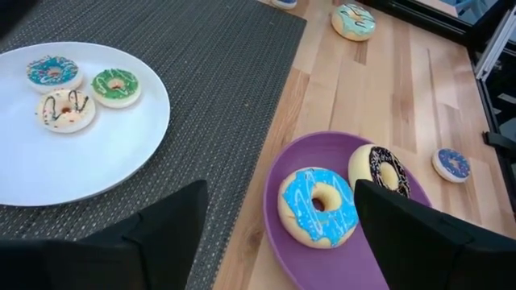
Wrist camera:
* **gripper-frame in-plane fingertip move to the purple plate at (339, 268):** right: 6.7 cm and down: 13.9 cm
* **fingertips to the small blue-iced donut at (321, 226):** right: 4.6 cm, down: 9.4 cm and forward: 10.4 cm
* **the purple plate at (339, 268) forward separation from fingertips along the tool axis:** 10.0 cm
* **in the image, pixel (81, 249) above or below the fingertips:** below
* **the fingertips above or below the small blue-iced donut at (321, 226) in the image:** above
